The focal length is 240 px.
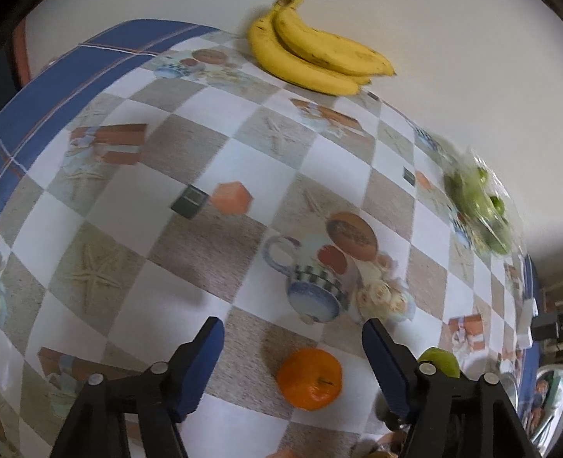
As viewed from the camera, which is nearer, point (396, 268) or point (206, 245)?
point (206, 245)

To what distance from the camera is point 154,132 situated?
177 millimetres

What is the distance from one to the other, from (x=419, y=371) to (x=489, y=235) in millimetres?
344

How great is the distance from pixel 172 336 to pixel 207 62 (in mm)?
305

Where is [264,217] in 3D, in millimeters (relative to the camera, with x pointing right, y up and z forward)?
(-12, 9, 175)

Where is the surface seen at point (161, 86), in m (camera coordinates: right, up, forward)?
(-0.130, 0.158, 0.203)

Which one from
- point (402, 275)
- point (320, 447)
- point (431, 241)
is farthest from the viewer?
point (431, 241)

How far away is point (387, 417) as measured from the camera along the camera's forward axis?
13.1 centimetres

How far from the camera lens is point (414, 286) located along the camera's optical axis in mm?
194

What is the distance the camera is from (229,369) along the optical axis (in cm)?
12.7

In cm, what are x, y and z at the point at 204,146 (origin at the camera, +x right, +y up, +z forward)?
(-6.5, 7.0, 18.5)

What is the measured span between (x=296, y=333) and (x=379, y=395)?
92 millimetres

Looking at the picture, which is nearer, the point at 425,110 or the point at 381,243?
the point at 381,243

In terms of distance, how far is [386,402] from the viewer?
142mm

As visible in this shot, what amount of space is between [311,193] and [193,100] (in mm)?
152

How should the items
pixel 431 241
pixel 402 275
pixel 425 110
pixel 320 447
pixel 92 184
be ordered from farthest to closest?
1. pixel 425 110
2. pixel 431 241
3. pixel 402 275
4. pixel 92 184
5. pixel 320 447

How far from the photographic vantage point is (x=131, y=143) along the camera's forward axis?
167 mm

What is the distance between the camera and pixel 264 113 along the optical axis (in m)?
0.222

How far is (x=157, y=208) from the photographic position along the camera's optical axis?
15.4 centimetres

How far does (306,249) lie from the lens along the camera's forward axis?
17.6cm

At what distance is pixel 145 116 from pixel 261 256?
0.174m

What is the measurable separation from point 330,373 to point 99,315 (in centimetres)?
14.9

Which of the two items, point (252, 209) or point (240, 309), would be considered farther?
point (252, 209)
